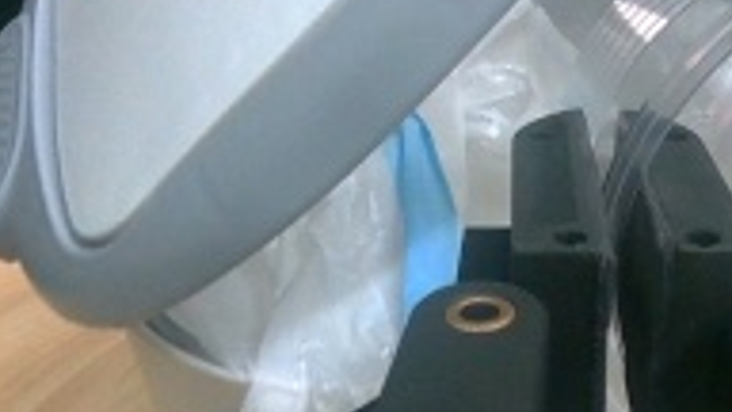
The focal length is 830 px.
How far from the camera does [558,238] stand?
0.270 feet

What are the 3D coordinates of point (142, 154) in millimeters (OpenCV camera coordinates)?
(-33, -8, 134)

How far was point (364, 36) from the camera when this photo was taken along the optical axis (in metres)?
0.10

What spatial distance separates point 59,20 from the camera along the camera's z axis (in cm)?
20.0

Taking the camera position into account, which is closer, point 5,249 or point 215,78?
point 215,78

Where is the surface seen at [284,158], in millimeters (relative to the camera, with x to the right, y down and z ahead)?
(-10, -6, 111)

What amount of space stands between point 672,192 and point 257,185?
55 millimetres

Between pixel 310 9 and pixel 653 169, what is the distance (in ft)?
0.16

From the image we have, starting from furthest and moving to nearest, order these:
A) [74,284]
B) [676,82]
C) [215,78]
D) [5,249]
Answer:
[5,249], [74,284], [215,78], [676,82]

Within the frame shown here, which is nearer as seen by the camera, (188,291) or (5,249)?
(188,291)

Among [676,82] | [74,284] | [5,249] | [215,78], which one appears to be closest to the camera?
[676,82]

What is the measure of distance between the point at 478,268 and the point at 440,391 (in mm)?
25

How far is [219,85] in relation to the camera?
120mm

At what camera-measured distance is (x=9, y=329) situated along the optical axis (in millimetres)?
487

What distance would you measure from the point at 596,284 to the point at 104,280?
0.276 ft

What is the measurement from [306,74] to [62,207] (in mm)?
65

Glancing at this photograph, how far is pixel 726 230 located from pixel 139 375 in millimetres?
420

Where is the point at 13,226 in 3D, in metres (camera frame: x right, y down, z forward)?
(-0.063, 0.003, 0.167)

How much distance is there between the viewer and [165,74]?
13.7 centimetres

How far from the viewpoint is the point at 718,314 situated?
7.6 centimetres

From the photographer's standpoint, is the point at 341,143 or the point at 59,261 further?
the point at 59,261

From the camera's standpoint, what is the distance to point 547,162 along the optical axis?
0.321ft

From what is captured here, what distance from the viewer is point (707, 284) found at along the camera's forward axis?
75 millimetres
